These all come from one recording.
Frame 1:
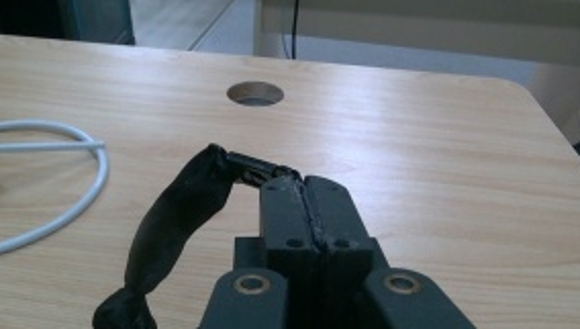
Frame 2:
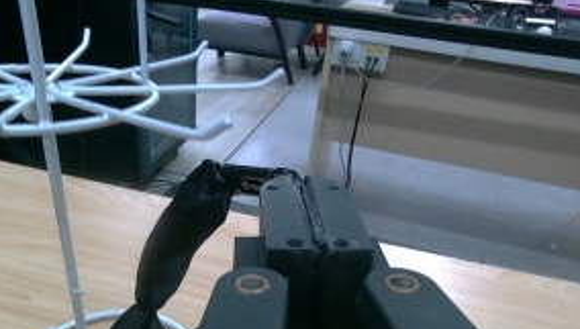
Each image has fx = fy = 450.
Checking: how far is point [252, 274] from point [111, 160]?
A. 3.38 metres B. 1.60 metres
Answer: B.
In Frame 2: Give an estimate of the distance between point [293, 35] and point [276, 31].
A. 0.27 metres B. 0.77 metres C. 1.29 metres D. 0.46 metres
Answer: A.
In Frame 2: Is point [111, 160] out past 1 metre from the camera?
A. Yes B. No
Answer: A.
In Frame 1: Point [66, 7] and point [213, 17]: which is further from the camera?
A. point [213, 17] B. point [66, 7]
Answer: A.
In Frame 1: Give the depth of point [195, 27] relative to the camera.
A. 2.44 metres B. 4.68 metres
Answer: A.
